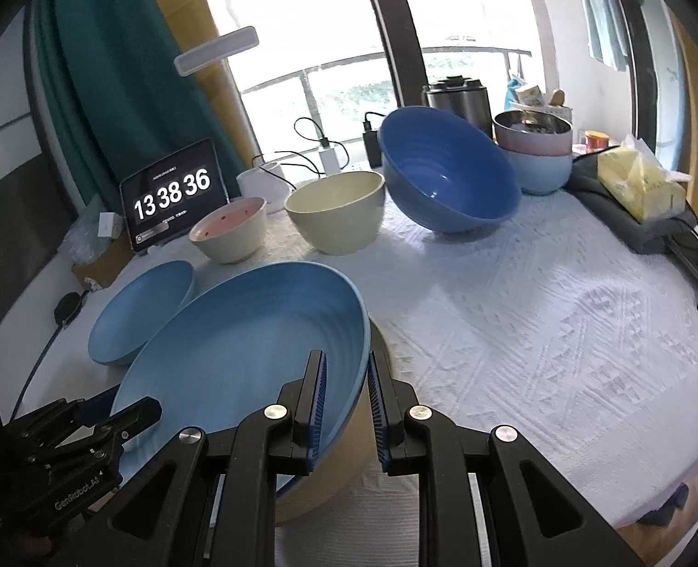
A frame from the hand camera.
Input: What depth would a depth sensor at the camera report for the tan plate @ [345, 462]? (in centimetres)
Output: about 14.7 cm
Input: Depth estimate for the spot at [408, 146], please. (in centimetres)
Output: about 30.2 cm
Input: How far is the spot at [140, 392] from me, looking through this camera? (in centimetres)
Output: about 15.8 cm
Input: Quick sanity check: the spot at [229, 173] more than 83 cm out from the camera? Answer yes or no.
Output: no
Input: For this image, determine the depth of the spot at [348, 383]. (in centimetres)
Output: about 14.1 cm
